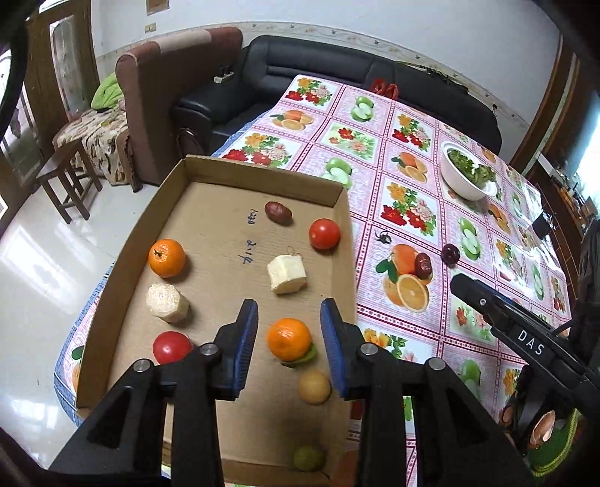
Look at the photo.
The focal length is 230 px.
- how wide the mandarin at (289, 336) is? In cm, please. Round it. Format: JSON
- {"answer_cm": 3}
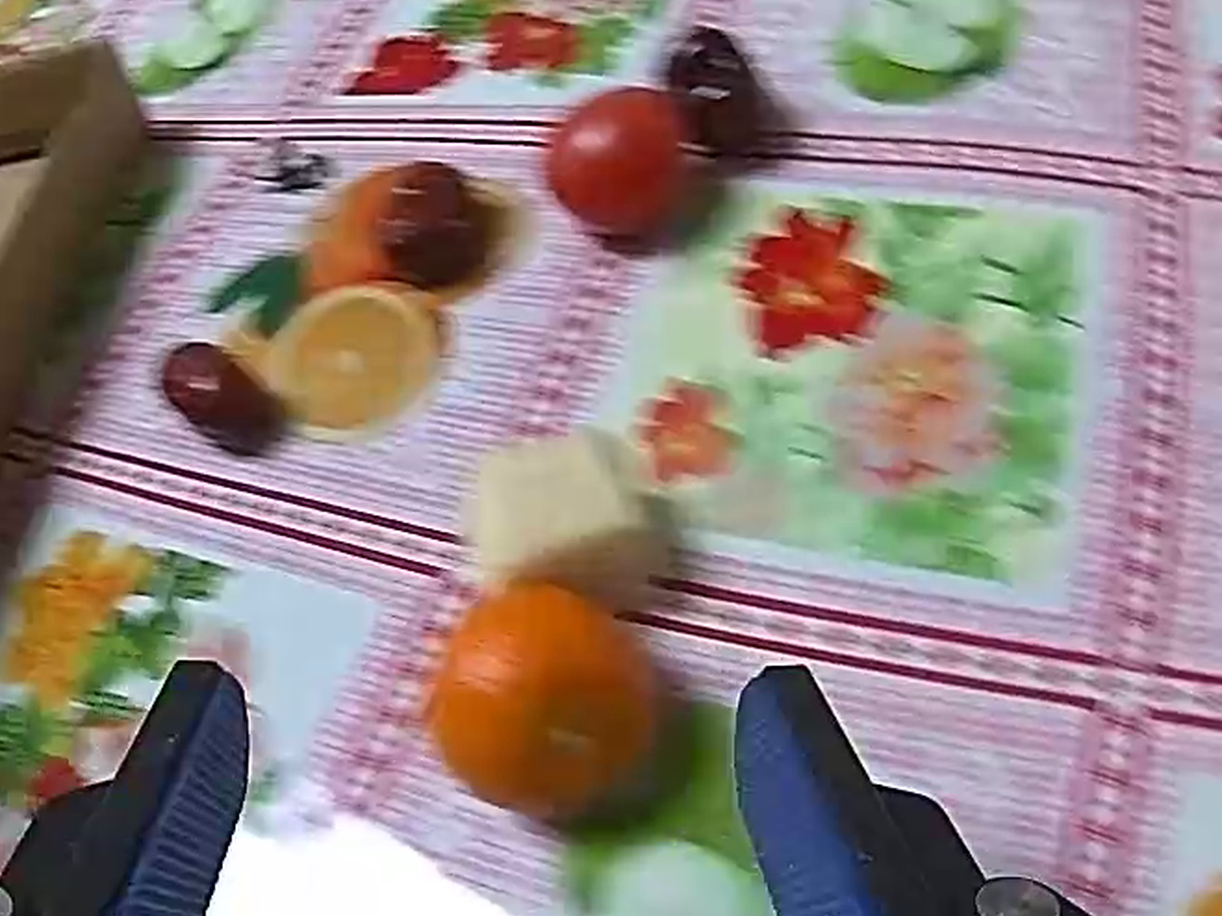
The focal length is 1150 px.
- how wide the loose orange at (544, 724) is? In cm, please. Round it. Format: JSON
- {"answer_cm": 4}
